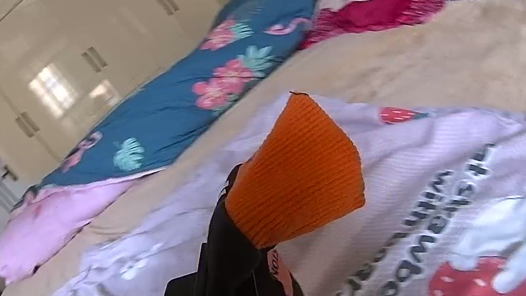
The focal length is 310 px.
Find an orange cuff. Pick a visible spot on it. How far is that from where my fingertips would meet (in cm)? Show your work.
Where the fingertips would meet: at (227, 262), depth ≈ 12.9 cm
Orange cuff: at (297, 179), depth ≈ 9.2 cm
Ahead = object depth - fingertip depth = 9.2 - 12.9 = -3.7 cm
Right of the fingertips ≈ 2.1 cm
Down from the fingertips ≈ -3.6 cm
Total distance = √(ahead² + right² + down²) = √((-3.7)² + 2.1² + (-3.6)²) = 5.6 cm
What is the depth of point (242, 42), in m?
0.942
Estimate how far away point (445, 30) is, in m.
0.444
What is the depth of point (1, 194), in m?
2.634
